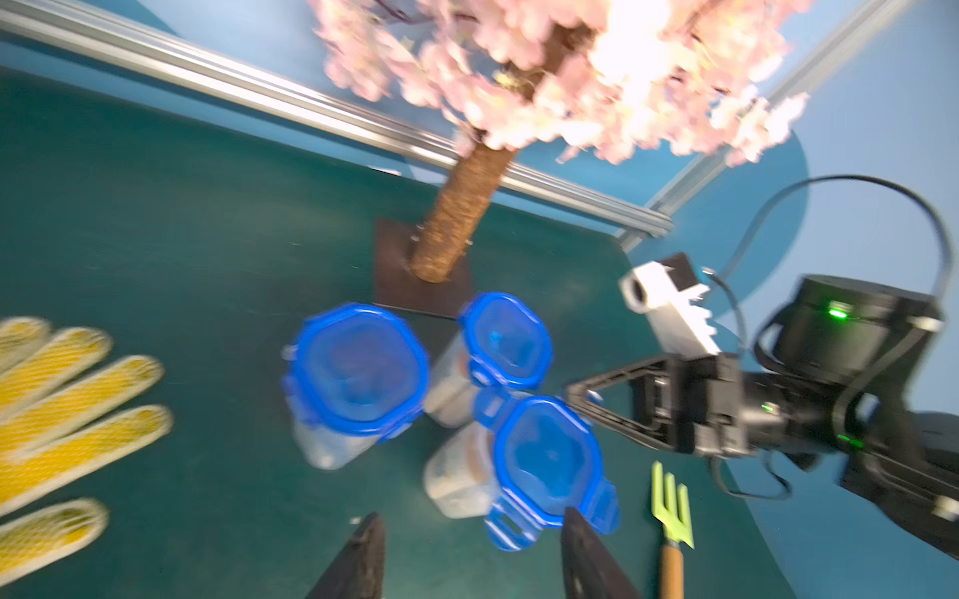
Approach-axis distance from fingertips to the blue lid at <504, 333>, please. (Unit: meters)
0.190 meters or so.
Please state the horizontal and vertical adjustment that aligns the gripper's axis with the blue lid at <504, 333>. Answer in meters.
It's 0.027 meters to the right and 0.047 meters down.
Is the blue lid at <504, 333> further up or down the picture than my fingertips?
The blue lid at <504, 333> is further up in the picture.
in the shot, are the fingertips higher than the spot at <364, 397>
No.
